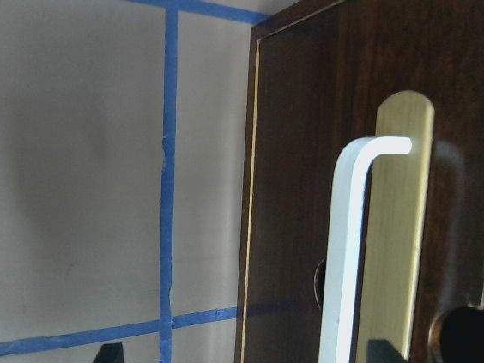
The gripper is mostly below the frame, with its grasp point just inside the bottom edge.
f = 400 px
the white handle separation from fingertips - 0.095 m
